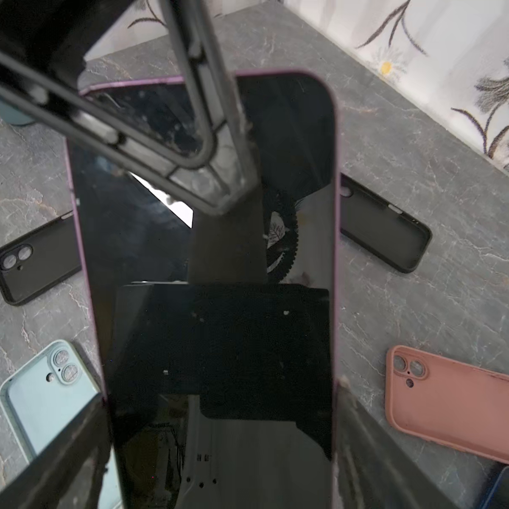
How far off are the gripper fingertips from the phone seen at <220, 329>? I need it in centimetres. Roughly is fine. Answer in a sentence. Distance is 3 cm.
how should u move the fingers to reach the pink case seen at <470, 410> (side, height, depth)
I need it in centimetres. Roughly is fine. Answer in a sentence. It's 25 cm to the right, 18 cm down and 12 cm forward.
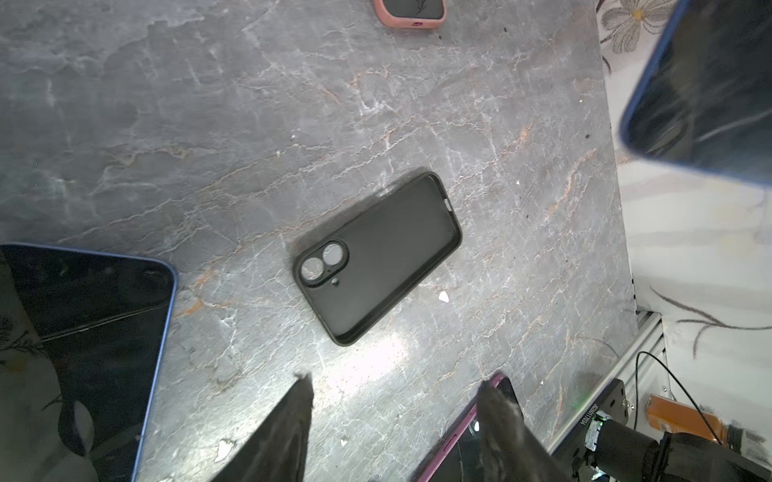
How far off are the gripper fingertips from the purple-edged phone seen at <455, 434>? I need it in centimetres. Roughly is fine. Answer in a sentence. Distance is 21 cm.
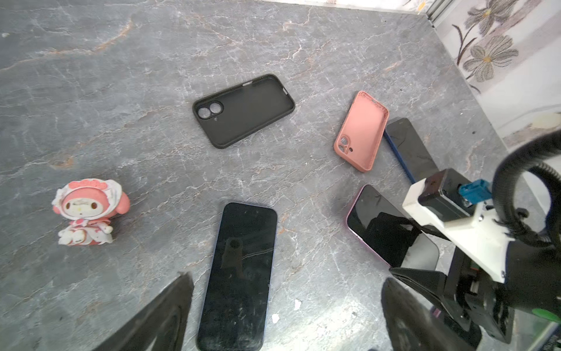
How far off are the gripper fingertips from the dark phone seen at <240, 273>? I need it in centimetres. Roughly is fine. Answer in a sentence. Distance is 16 cm.
